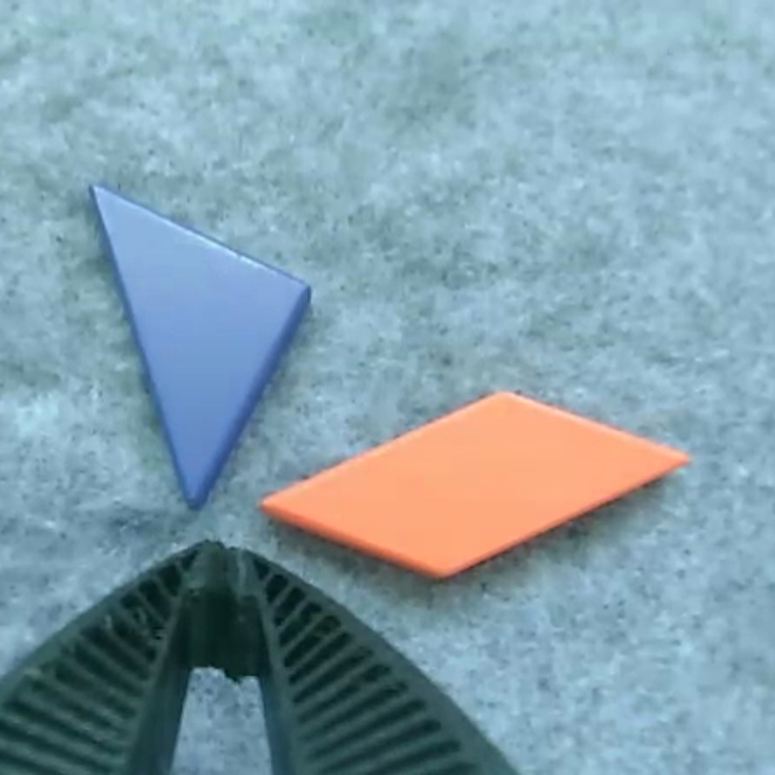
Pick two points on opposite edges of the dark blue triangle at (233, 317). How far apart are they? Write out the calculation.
Actual size: about 3.3 cm
Edge pixels: (137, 348), (310, 294)
Size in pixels = sqrt((310 - 137)^2 + (348 - 294)^2) = 181 px
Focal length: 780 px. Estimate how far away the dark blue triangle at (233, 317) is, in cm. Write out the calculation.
Depth = focal length * actual size / size in pixels = 780 * 3.3 / 181 = 14.2 cm
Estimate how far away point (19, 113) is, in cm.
16.2
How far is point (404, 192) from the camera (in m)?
0.156
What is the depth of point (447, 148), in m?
0.157
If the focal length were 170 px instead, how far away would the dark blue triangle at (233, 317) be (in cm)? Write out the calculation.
Depth = focal length * actual size / size in pixels = 170 * 3.3 / 181 = 3.1 cm
